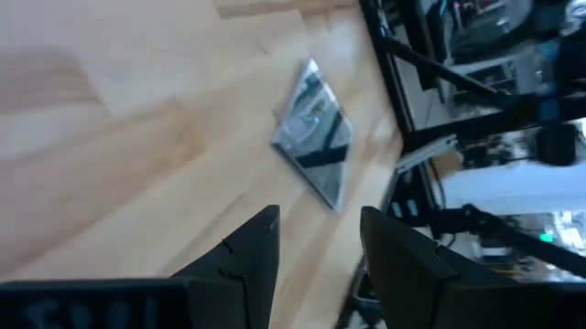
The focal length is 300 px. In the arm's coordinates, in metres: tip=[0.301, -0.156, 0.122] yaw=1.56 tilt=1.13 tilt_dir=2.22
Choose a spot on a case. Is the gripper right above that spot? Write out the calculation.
Case: pixel (314, 144)
Where the gripper would land: (123, 227)
Gap right in the picture ≈ 0.227 m
Gap up in the picture ≈ 0.113 m
Picture right, in the arm's axes = (cos(yaw), sin(yaw)) = (cos(1.56), sin(1.56)) = (0.011, 1.000)
Picture up, in the arm's axes = (-sin(yaw), cos(yaw)) = (-1.000, 0.011)
Move = gap right × picture right + gap up × picture up = 0.227 × (0.011, 1.000) + 0.113 × (-1.000, 0.011) = (-0.111, 0.228) m
New position = tip + move = (0.301, -0.156) + (-0.111, 0.228) = (0.190, 0.072) m
Distance to move = √((-0.111)² + 0.228²) = 0.254 m
Lined up (within 0.02 m)? 0.254 ≥ 0.02, so no
